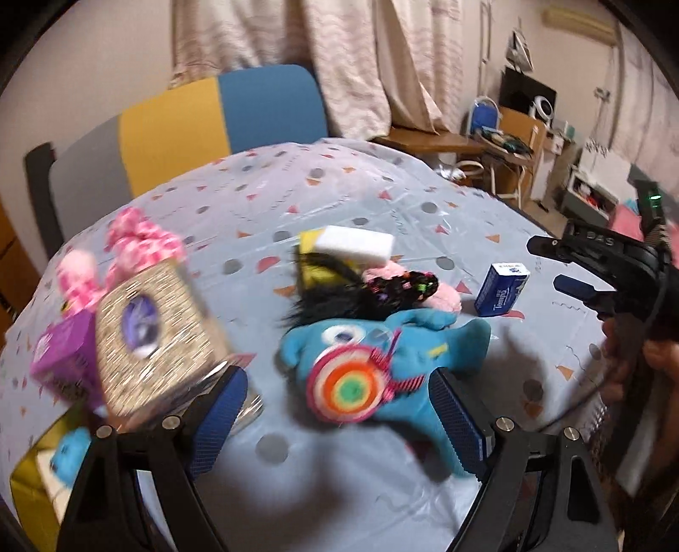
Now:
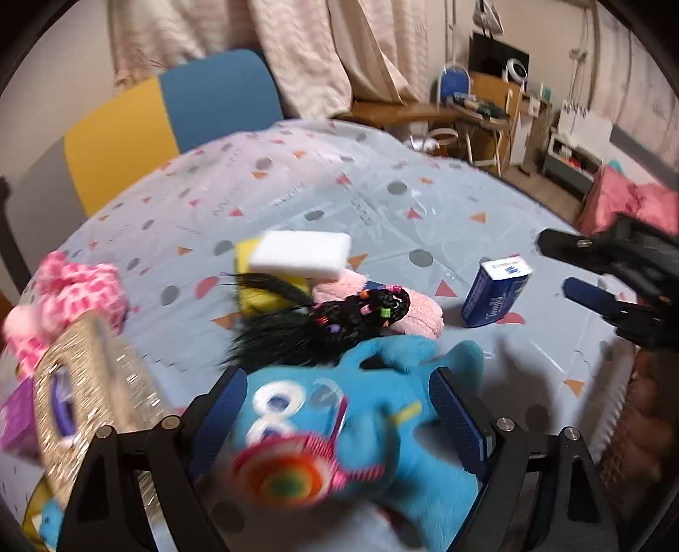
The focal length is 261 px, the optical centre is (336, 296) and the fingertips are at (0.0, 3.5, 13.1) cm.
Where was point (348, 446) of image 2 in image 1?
[398, 364]
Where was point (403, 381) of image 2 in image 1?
[433, 334]
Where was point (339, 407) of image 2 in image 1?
[390, 341]
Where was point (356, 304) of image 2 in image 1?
[399, 281]
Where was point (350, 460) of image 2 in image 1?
[399, 374]
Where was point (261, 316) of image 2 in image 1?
[320, 287]
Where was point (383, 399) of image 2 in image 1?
[420, 341]
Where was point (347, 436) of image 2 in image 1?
[398, 358]
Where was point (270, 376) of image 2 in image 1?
[336, 321]
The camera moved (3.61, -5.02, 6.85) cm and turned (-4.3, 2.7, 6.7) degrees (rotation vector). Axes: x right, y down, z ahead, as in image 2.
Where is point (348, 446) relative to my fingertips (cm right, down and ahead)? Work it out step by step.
In image 1: (398, 364)
Lens distortion: too large to triangulate
Estimated depth ≈ 12.4 cm
Right of the camera ≈ 0.6 cm
Down from the camera ≈ 8.1 cm
From the fingertips = (right, down, depth) − fingertips = (0.6, 8.1, 12.4) − (0.0, 3.5, 13.1) = (0.6, 4.6, -0.7) cm
Between the fingers? no
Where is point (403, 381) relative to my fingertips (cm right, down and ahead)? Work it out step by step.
In image 1: (433, 334)
Lens distortion: small
With the camera's turn undone = (433, 334) rotated by (4.3, -2.7, -6.7) degrees = (421, 303)
Disparity in y = 303 − 381 = -78 px
Pixels from centre = 303 − 296 = 7 px
Depth = (focal length × move down − pixels from centre × move ahead) ÷ disparity = (261 × (-5.02) − 7 × 6.85) ÷ (-78) = (-1310.22 − 47.95) ÷ (-78) = -1358.17 ÷ (-78) = 17.4 cm
Right of the camera ≈ 4.7 cm
Down from the camera ≈ 6.0 cm
From the fingertips = (right, down, depth) − fingertips = (4.7, 6.0, 17.4) − (0.0, 3.5, 13.1) = (4.7, 2.5, 4.3) cm
Between the fingers? no
